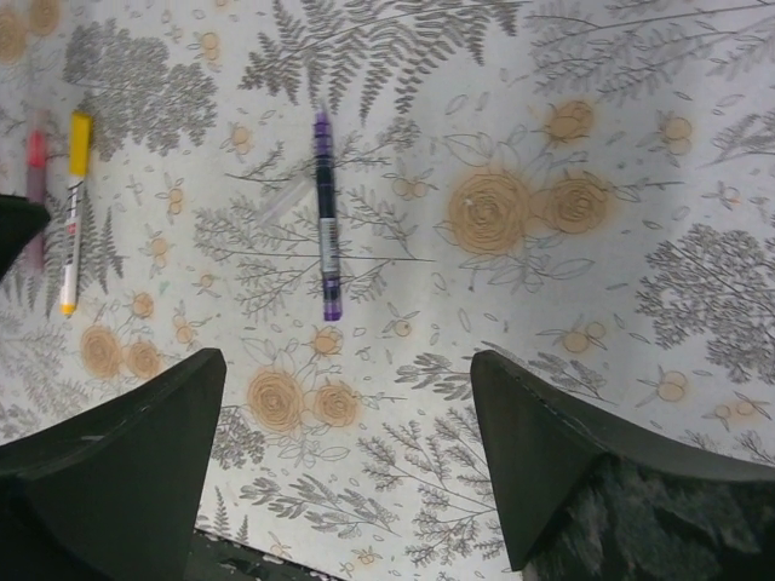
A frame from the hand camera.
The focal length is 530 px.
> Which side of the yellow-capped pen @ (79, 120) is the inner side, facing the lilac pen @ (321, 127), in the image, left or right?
right
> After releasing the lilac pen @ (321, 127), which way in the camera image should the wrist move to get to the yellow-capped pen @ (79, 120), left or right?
left
